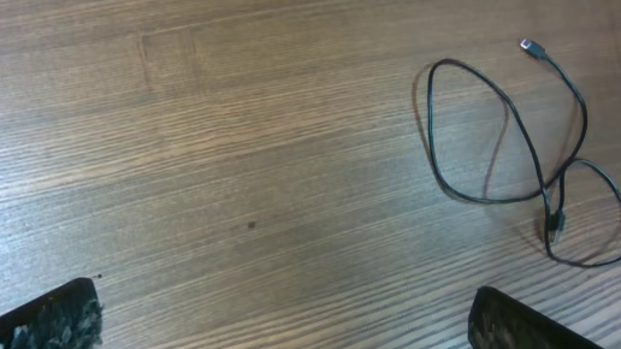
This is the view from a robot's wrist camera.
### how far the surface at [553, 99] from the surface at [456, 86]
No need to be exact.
0.11 m

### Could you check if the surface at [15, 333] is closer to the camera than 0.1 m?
yes

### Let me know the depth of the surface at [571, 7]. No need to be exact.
0.42 m

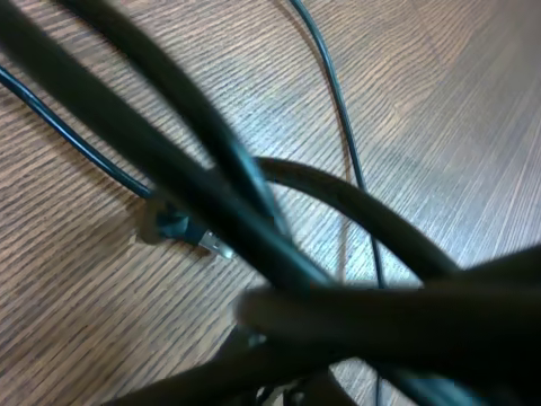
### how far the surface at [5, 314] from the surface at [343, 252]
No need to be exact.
0.12 m

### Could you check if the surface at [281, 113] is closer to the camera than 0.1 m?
no

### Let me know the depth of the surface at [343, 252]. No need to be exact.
0.16 m

